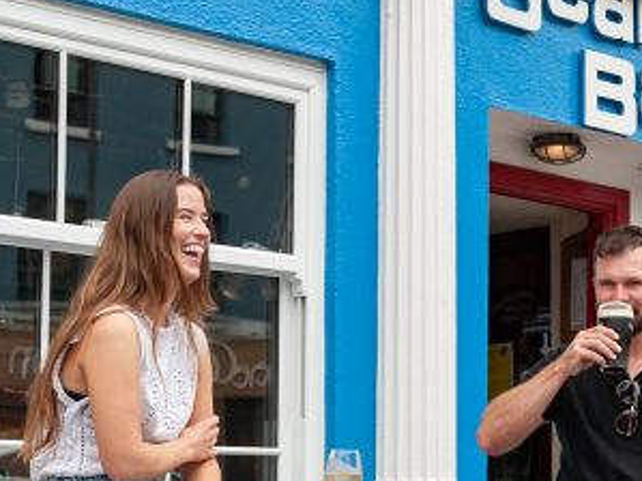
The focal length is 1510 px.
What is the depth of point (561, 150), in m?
6.223
